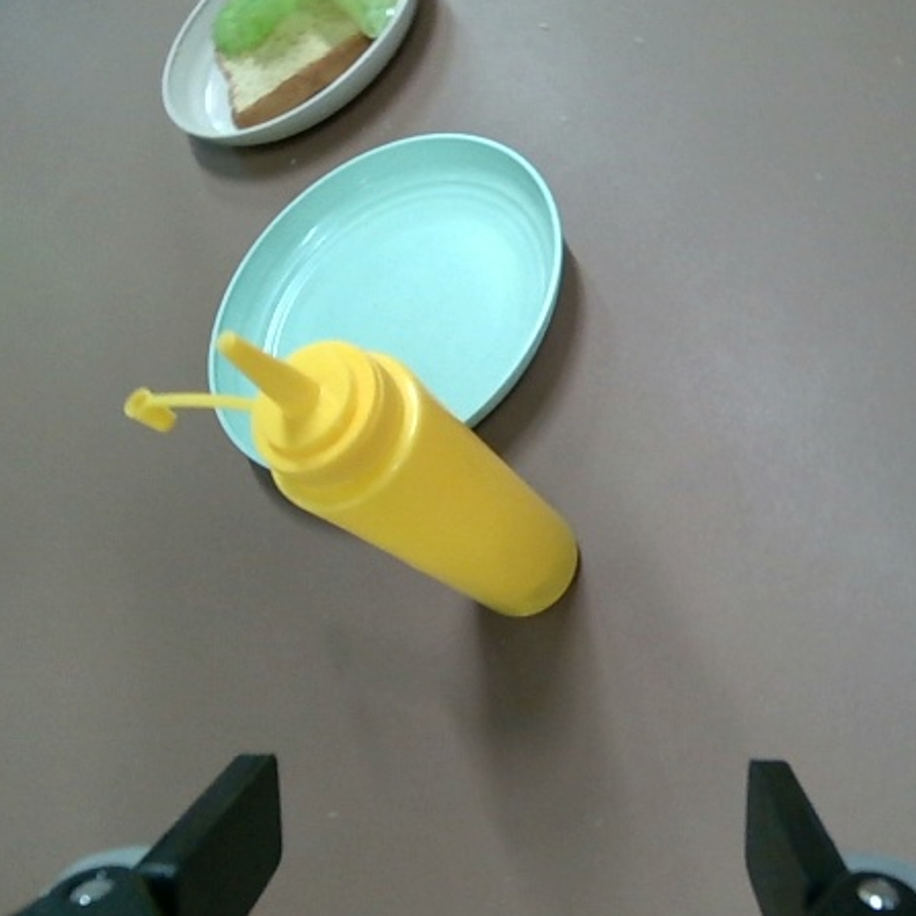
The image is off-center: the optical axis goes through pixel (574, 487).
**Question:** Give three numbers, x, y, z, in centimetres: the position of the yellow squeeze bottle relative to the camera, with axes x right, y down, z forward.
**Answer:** (-5.2, -1.0, 19.3)

